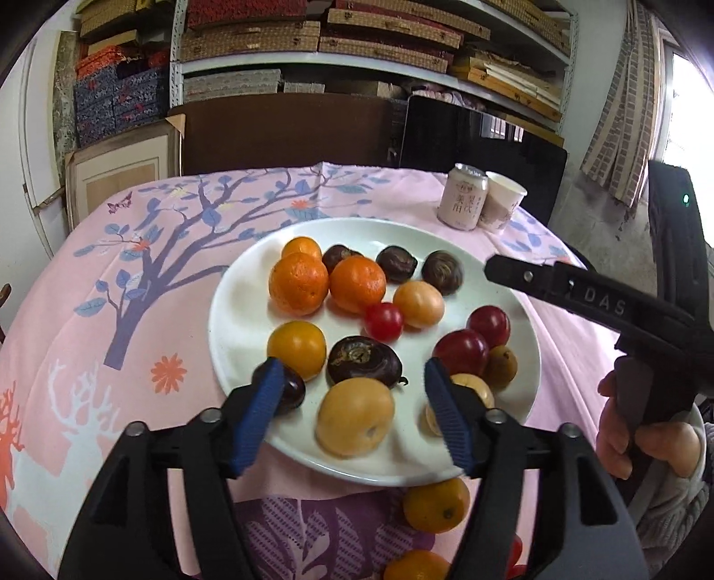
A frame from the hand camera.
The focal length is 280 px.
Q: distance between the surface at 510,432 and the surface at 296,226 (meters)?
0.243 m.
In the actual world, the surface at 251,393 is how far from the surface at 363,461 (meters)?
0.076 m.
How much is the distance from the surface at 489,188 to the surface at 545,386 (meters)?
0.289 m.
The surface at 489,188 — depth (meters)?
0.349 m.
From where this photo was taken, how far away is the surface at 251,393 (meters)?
0.085 m.
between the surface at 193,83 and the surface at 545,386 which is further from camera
The surface at 193,83.
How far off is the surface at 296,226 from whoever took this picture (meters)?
0.258 m.
